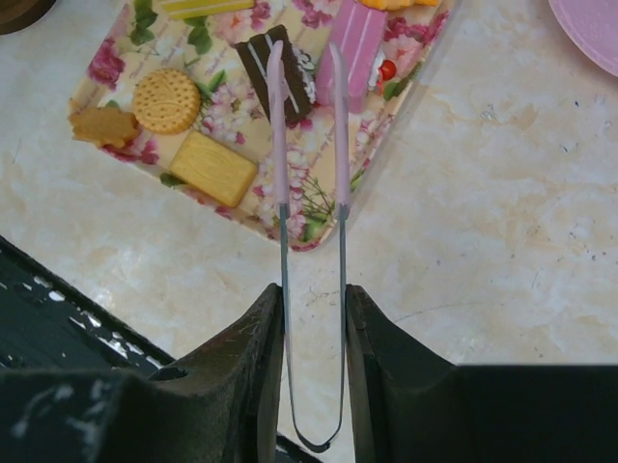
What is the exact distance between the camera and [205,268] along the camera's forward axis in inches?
11.86

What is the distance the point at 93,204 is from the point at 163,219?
5.6 cm

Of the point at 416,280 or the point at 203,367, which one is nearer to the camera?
the point at 203,367

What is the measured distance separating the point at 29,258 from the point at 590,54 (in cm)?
42.0

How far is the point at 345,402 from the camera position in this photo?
28.1 centimetres

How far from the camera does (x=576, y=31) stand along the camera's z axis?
0.27 metres

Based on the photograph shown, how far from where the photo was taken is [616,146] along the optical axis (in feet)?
0.91

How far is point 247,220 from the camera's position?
29.0 cm

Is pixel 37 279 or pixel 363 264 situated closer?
pixel 363 264

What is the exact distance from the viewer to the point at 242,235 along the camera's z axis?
30.0 cm

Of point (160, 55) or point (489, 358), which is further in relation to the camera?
point (160, 55)

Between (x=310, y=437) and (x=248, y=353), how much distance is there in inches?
8.89

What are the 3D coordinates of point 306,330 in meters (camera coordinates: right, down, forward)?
(-0.001, 0.068, 0.288)

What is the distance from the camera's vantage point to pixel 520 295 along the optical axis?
275mm

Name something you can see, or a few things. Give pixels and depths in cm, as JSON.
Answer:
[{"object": "chocolate slice", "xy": [256, 60], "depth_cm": 24.4}]

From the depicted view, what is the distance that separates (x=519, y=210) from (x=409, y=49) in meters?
0.14

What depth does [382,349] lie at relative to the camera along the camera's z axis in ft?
0.28

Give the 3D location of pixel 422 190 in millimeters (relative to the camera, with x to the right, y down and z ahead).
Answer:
(80, -29, 290)
